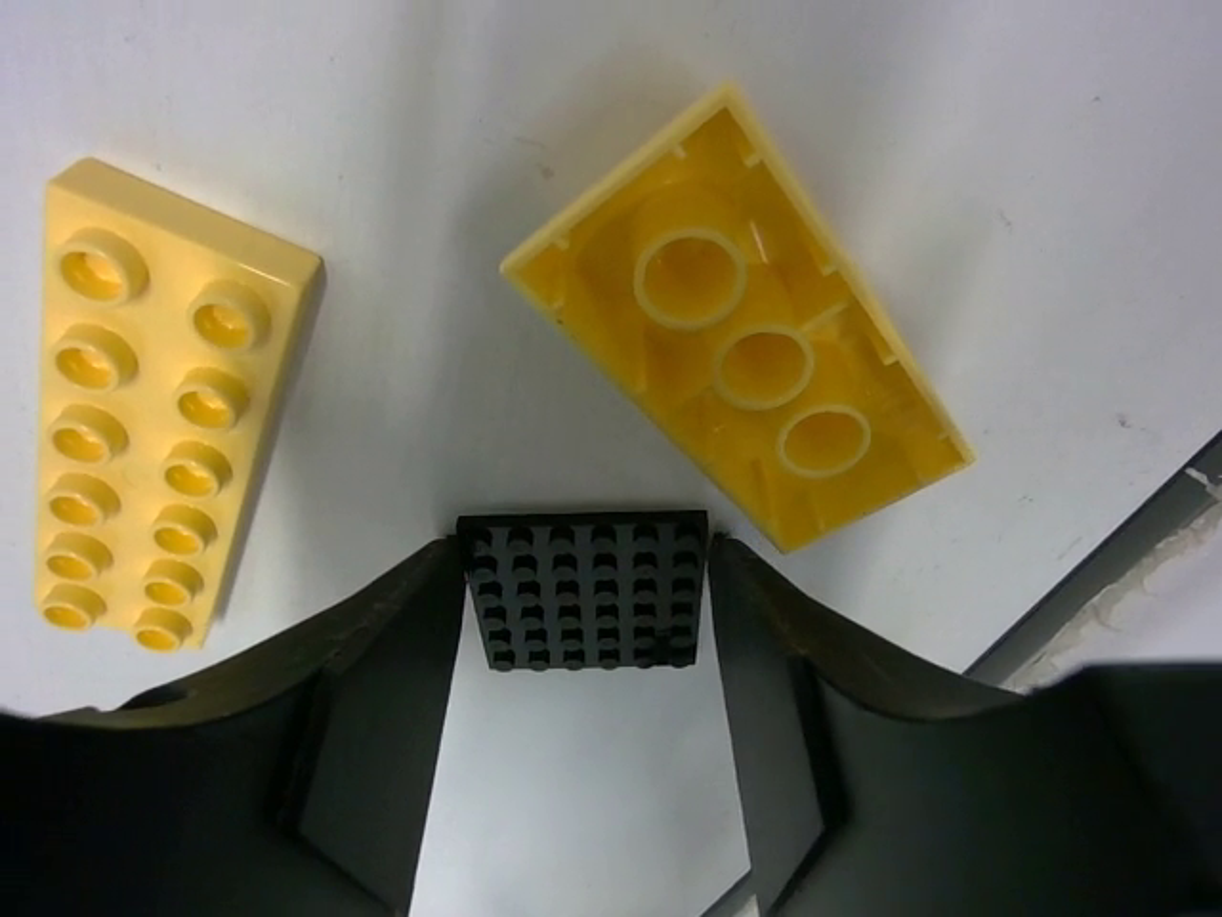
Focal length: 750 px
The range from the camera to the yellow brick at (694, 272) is 8.8 centimeters.
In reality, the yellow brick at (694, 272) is 3.0 centimeters wide.
